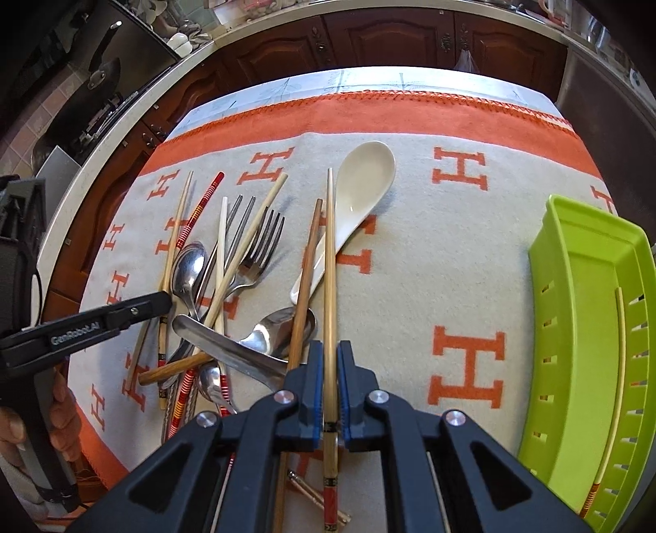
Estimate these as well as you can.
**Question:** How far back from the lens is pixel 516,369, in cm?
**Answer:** 11.0

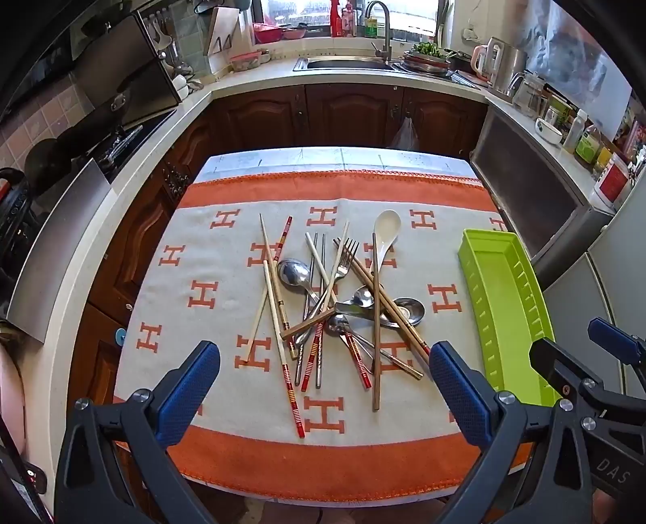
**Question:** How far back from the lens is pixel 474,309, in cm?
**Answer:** 30.4

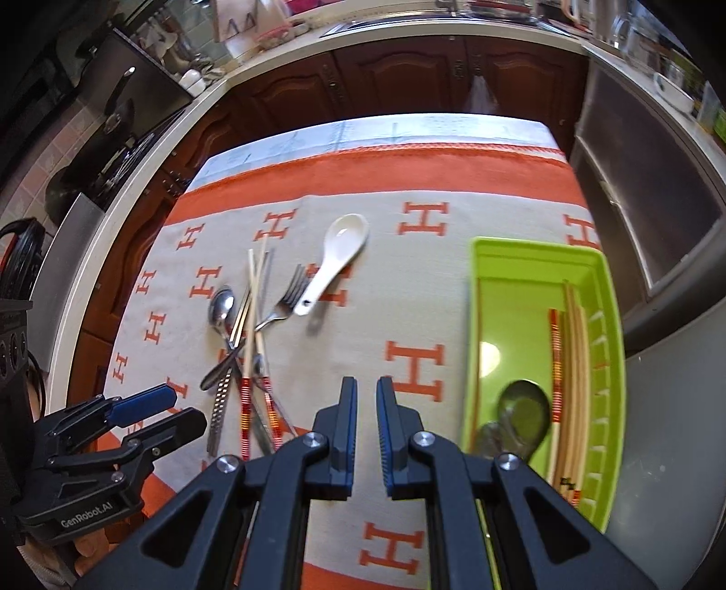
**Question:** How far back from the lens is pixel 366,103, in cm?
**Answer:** 67.6

